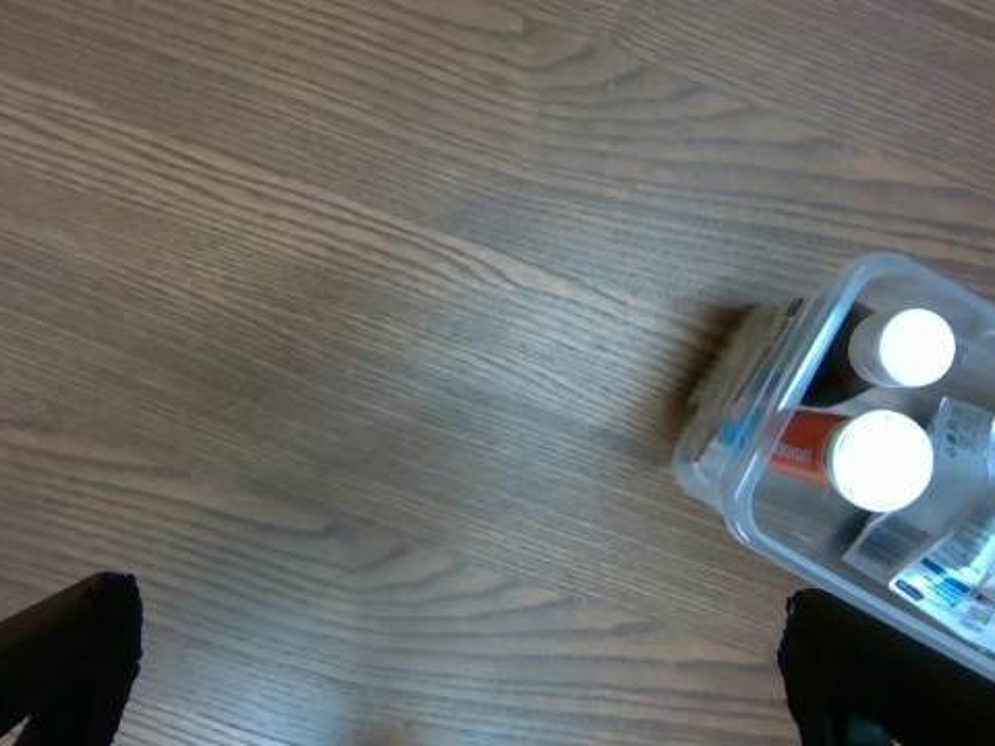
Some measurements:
To reach the white cap @ (x=882, y=454) from the image centre, should the gripper move towards or away from the image's right edge?
1) towards
2) away from
1
Which way should the camera pan to bring the white cap @ (x=882, y=454) to the middle of the frame: left or right?
1) left
2) right
2
